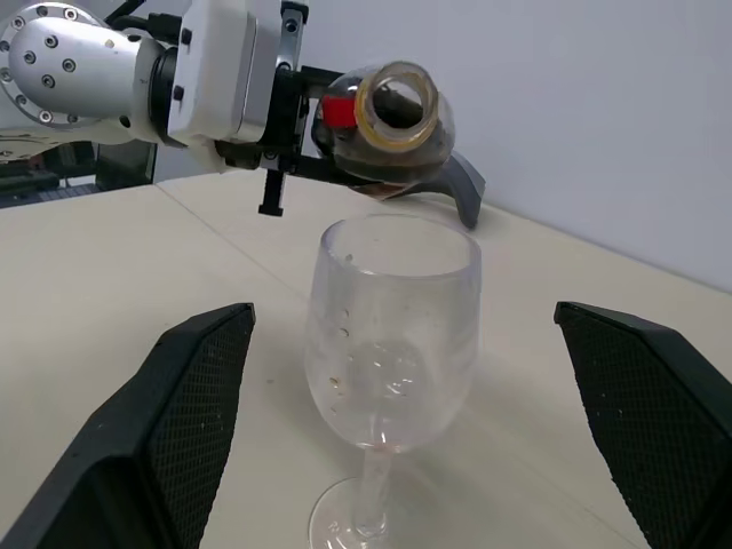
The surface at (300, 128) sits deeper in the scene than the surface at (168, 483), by 15.3 cm.
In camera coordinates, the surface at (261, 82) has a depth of 16.3 cm.
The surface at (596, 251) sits 58.4 cm from the camera.
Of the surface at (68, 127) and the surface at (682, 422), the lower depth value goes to the surface at (682, 422).
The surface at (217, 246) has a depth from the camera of 52.8 cm.
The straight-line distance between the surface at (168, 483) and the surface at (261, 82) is 14.3 cm.
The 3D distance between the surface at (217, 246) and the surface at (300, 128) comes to 34.4 cm.
